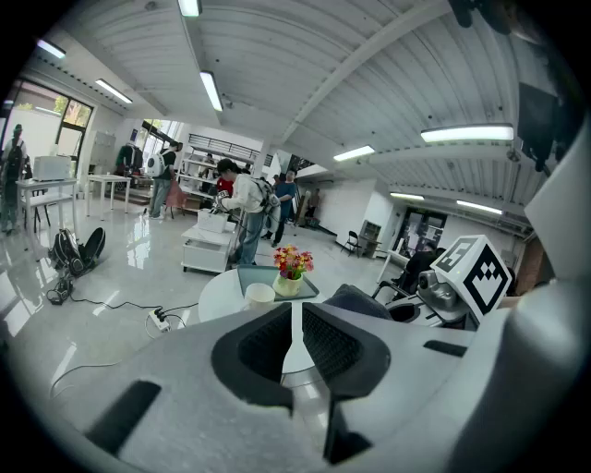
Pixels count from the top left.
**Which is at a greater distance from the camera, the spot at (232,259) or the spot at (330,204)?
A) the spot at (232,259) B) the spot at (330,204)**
B)

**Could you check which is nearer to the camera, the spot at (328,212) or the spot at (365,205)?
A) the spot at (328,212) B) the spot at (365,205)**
B)

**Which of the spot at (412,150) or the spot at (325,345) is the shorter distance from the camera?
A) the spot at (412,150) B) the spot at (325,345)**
B)

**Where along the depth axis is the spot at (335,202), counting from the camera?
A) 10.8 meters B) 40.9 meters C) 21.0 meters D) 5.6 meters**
D)

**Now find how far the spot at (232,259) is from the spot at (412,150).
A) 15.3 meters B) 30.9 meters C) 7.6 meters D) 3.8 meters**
D)

